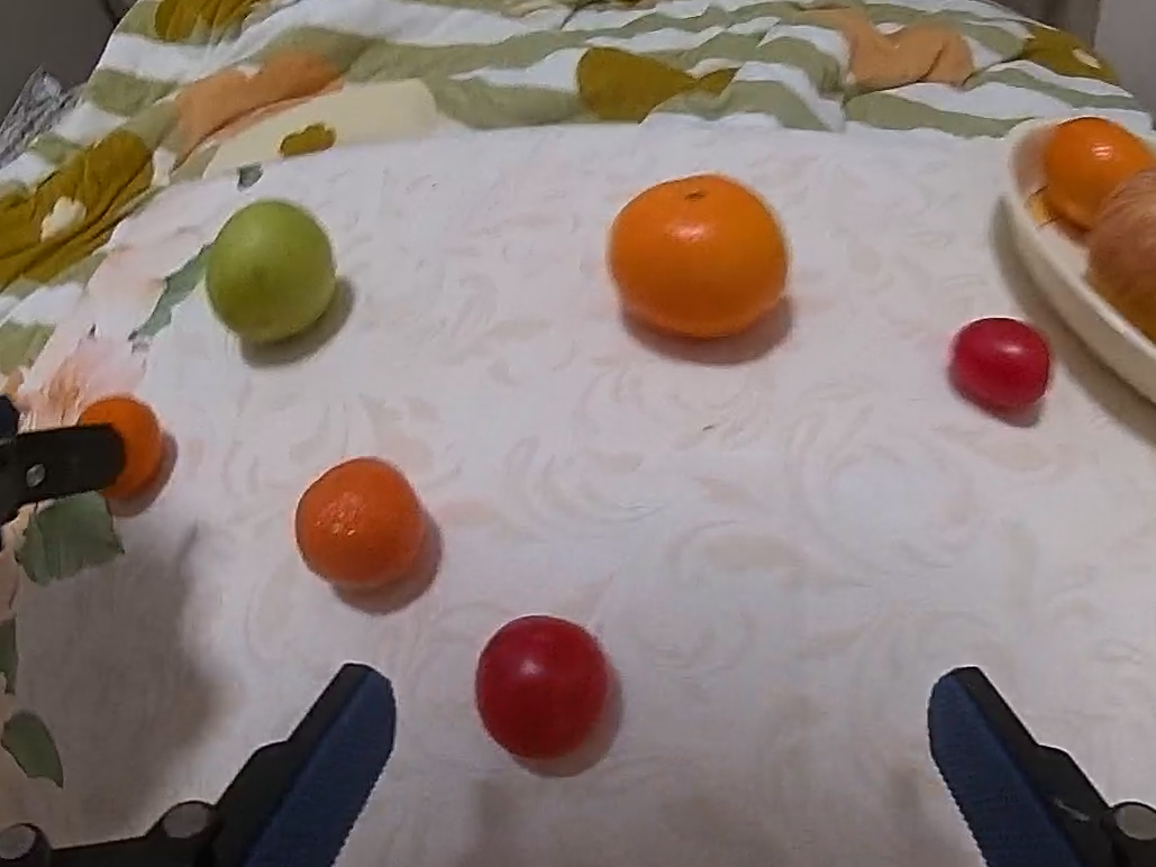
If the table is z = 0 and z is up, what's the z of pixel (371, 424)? ~0.0 cm
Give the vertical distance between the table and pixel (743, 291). ~2.8 cm
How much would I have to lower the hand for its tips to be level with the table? ~3.8 cm
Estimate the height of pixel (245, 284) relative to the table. ~3.7 cm
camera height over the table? ~16.7 cm
